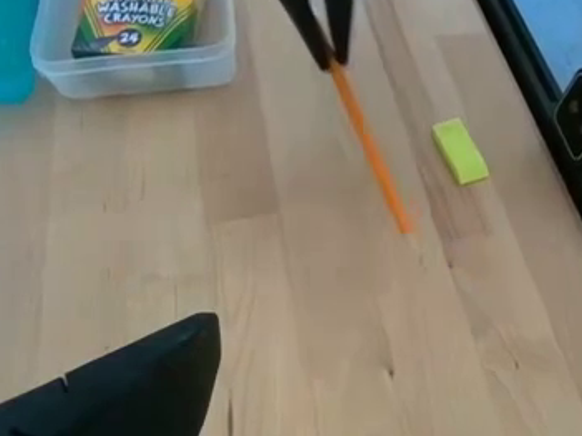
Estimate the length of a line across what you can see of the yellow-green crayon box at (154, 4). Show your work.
True size ~ 7.8 cm
Opposite edges: (83, 4), (201, 4)
Size in pixels = 201 - 83 = 118 px
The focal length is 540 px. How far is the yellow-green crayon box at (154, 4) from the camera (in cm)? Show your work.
Depth = focal length * true size / size in pixels = 540 * 7.8 / 118 = 35.7 cm
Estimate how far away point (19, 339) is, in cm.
29.1
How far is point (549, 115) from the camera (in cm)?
37.5
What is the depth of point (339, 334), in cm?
30.1
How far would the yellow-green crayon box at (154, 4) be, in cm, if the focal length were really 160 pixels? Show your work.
Depth = focal length * true size / size in pixels = 160 * 7.8 / 118 = 10.6 cm
